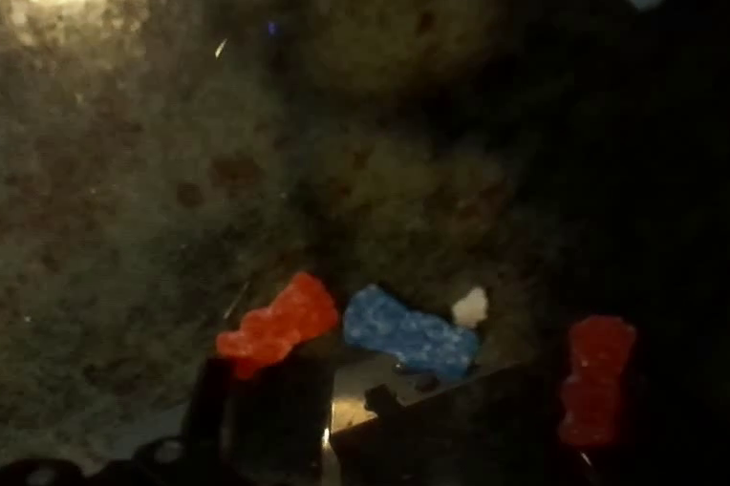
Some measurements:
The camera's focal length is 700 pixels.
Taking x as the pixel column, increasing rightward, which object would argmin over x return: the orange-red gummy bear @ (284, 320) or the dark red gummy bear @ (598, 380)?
the orange-red gummy bear
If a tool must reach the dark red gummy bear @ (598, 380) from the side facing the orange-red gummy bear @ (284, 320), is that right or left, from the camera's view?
left
